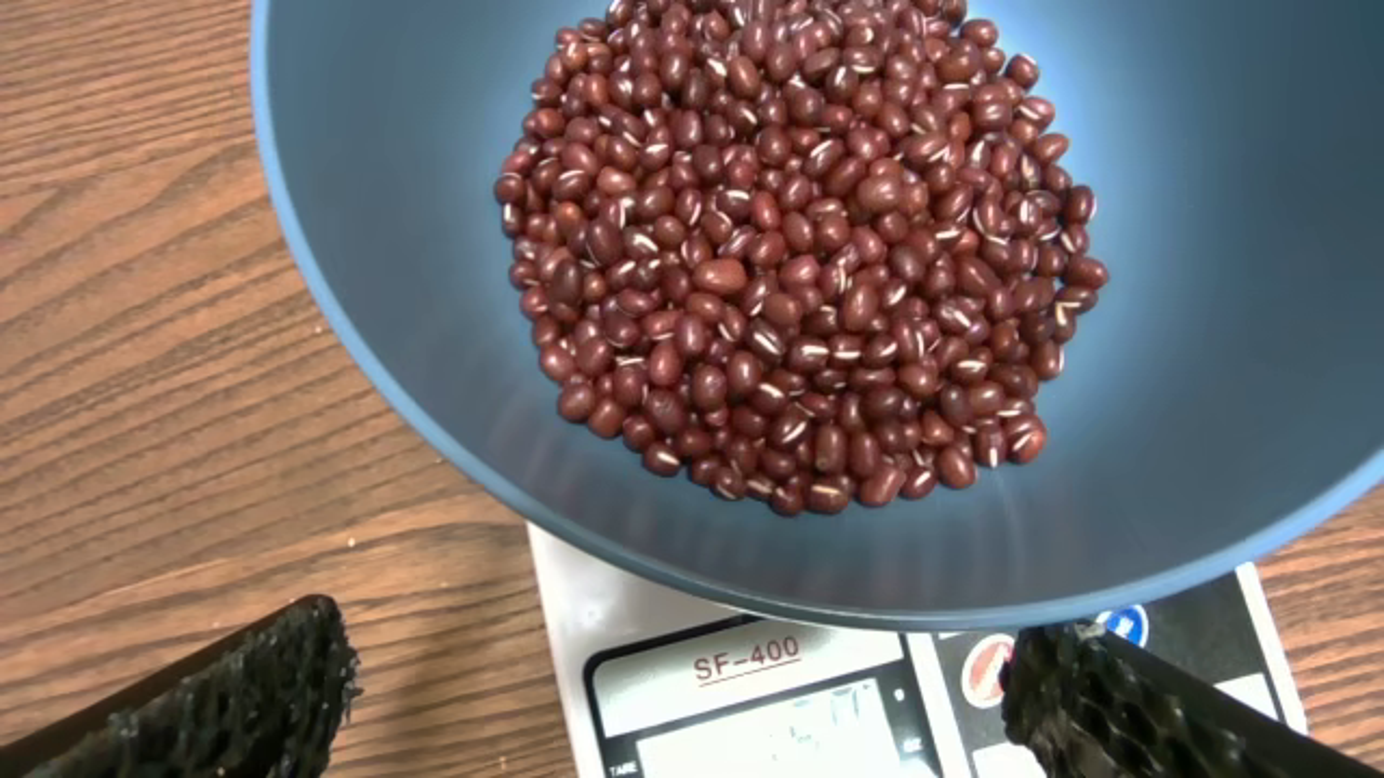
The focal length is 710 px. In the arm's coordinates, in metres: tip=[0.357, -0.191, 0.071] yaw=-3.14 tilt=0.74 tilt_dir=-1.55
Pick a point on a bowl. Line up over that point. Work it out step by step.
Bowl: pixel (1214, 409)
Going straight down, the gripper lands at: (693, 624)
Error right in the picture ~ 0.077 m
Error up in the picture ~ 0.033 m
Picture right, in the arm's axes = (cos(yaw), sin(yaw)) = (cos(-3.14), sin(-3.14)) = (-1.000, -0.002)
Picture up, in the arm's axes = (-sin(yaw), cos(yaw)) = (0.002, -1.000)
Move = error right * picture right + error up * picture up = 0.077 * (-1.000, -0.002) + 0.033 * (0.002, -1.000) = (-0.077, -0.033) m
New position = tip + move = (0.357, -0.191) + (-0.077, -0.033) = (0.280, -0.224) m
Length of the move = sqrt((-0.077)**2 + (-0.033)**2) = 0.084 m
Lined up to begin with (within 0.02 m)? 0.084 >= 0.02, so no
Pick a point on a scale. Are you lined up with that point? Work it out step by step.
Scale: pixel (708, 690)
Going straight down, the gripper lands at: (693, 624)
Error right in the picture ~ 0.003 m
Error up in the picture ~ -0.013 m
Picture right, in the arm's axes = (cos(yaw), sin(yaw)) = (cos(-3.14), sin(-3.14)) = (-1.000, -0.002)
Picture up, in the arm's axes = (-sin(yaw), cos(yaw)) = (0.002, -1.000)
Move = error right * picture right + error up * picture up = 0.003 * (-1.000, -0.002) + (-0.013) * (0.002, -1.000) = (-0.003, 0.013) m
New position = tip + move = (0.357, -0.191) + (-0.003, 0.013) = (0.354, -0.178) m
Length of the move = sqrt((-0.003)**2 + 0.013**2) = 0.013 m
Lined up (within 0.02 m)? 0.013 < 0.02, so yes
